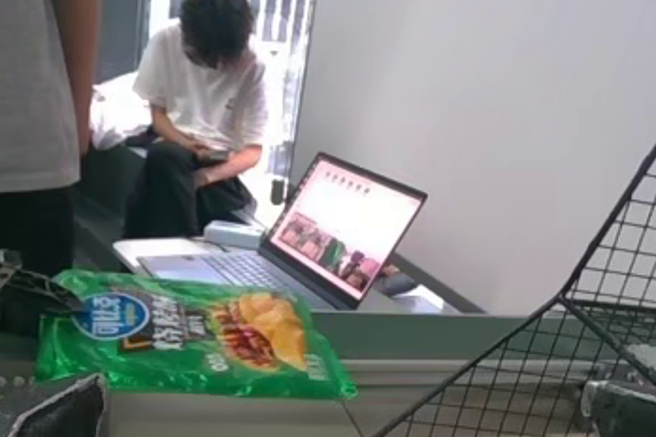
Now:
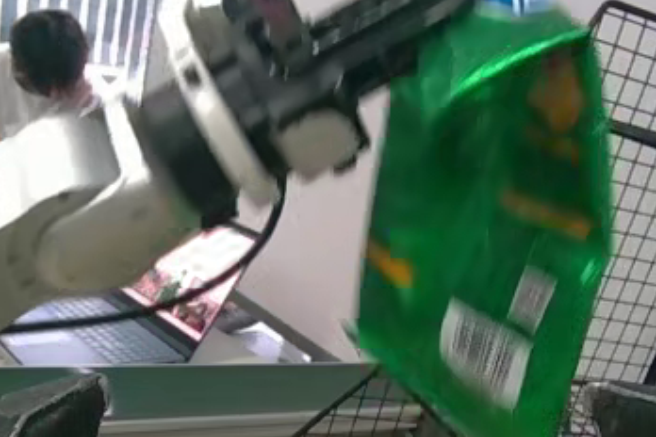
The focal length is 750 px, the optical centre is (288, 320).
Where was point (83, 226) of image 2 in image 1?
moved
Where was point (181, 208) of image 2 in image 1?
moved
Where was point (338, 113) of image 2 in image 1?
moved
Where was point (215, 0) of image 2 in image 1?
moved
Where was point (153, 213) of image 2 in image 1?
moved
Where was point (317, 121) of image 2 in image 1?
moved
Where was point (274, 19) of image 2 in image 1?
moved
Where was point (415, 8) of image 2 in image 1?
moved
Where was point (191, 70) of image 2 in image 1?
moved
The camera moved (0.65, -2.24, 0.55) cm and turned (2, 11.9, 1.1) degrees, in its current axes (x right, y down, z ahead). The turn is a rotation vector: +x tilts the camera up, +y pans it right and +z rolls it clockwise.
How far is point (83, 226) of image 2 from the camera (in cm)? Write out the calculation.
In image 1: it moved, so can't triangulate
Estimated depth ~ 24.0 cm
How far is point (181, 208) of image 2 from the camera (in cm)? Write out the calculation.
In image 1: it moved, so can't triangulate
Estimated depth ~ 24.7 cm
